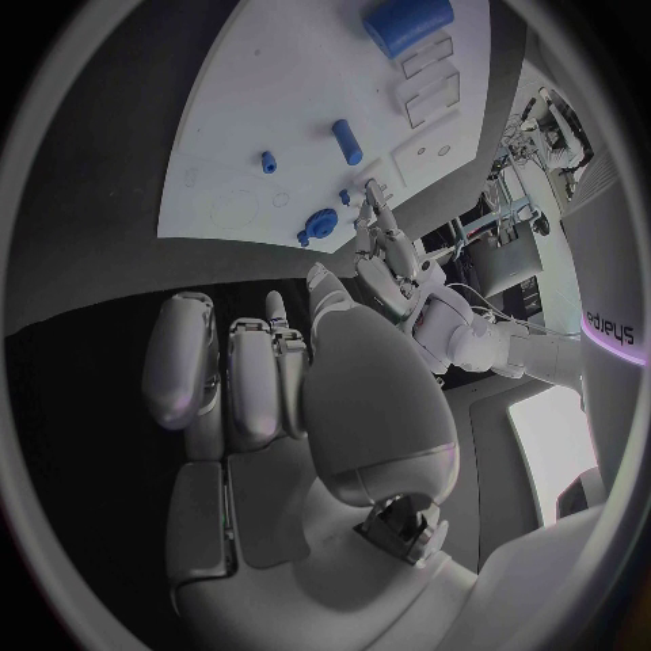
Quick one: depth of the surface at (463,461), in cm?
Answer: 126.6 centimetres
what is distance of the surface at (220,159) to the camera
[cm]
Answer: 11.6 centimetres
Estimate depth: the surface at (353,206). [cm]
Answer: 30.1 centimetres
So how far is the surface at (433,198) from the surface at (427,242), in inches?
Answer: 83.2 inches
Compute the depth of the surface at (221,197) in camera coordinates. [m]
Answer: 0.168 metres
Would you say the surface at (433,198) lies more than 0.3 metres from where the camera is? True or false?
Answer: True
